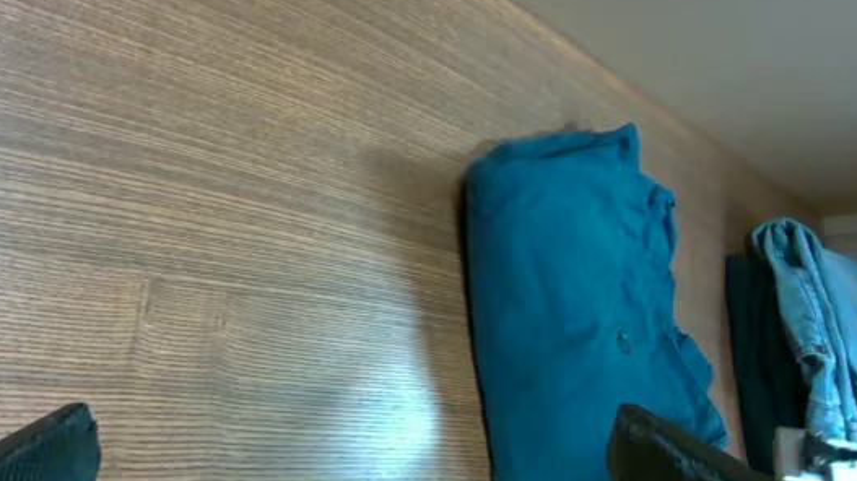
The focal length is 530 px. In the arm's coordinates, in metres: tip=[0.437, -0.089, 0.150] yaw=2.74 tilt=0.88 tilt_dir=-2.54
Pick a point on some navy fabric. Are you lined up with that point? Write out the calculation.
Navy fabric: pixel (586, 350)
Where the gripper would land if it went straight down: (147, 396)
Gap right in the picture: about 0.229 m
Gap up in the picture: about 0.027 m
Picture right, in the arm's axes = (cos(yaw), sin(yaw)) = (cos(2.74), sin(2.74)) = (-0.920, 0.391)
Picture up, in the arm's axes = (-sin(yaw), cos(yaw)) = (-0.391, -0.920)
Move = gap right * picture right + gap up * picture up = 0.229 * (-0.920, 0.391) + 0.027 * (-0.391, -0.920) = (-0.221, 0.065) m
New position = tip + move = (0.437, -0.089) + (-0.221, 0.065) = (0.216, -0.024) m
Length of the move = sqrt((-0.221)^2 + 0.065^2) = 0.230 m
Lined up (within 0.02 m)? 0.230 >= 0.02, so no
